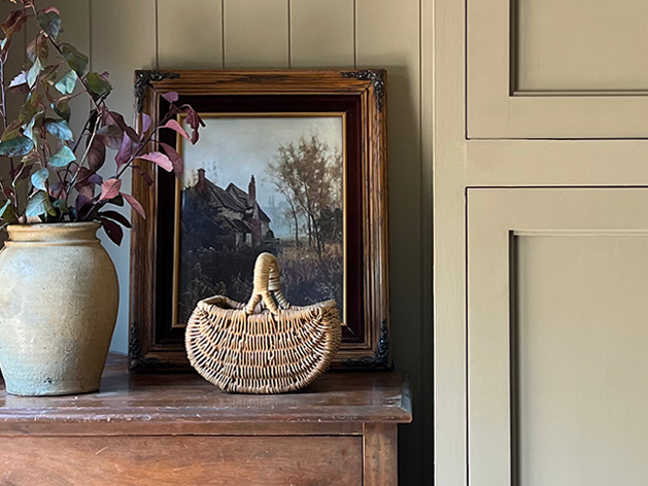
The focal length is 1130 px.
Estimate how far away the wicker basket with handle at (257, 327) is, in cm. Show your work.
Edge pixels: (186, 325), (341, 325)
True span ≈ 23.4 cm
Span in the image = 341 - 186 = 155 px
Depth = focal length × true span / span in the image = 1130 × 23.4 / 155 = 170.6 cm
